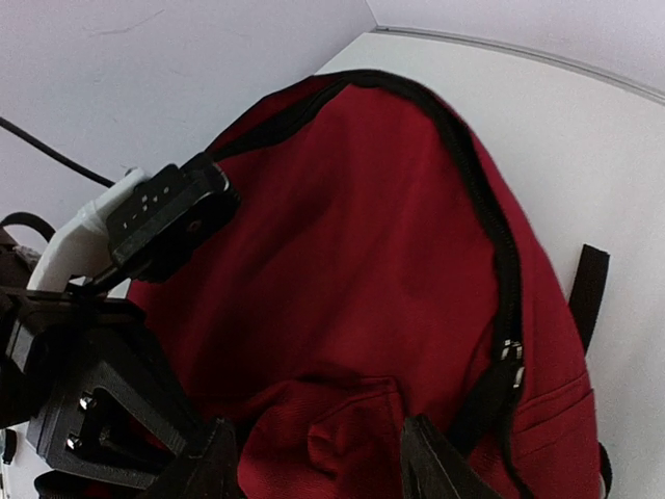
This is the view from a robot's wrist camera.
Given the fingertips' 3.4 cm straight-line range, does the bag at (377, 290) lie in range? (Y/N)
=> N
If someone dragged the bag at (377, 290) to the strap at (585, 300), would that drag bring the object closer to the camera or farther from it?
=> Farther
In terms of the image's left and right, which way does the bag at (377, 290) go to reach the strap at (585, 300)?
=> Right
